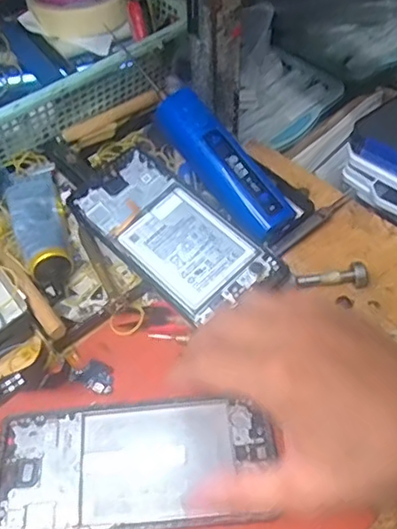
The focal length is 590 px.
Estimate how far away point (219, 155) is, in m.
0.431
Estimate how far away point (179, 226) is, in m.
0.421
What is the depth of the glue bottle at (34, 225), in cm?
44.9
